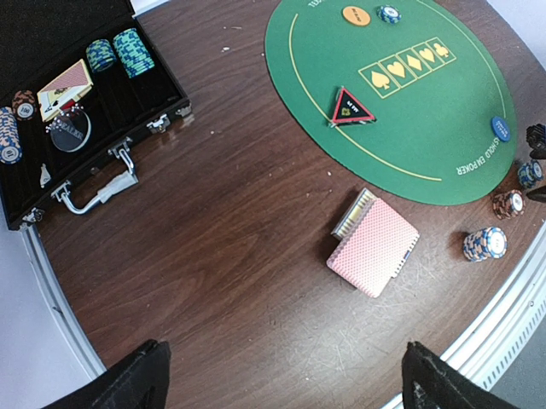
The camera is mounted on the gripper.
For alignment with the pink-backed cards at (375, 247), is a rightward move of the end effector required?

yes

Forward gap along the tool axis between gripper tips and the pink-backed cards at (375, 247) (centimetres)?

19.1 cm

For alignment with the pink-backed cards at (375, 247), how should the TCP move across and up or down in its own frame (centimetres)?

9.9 cm to the right / 6.8 cm down

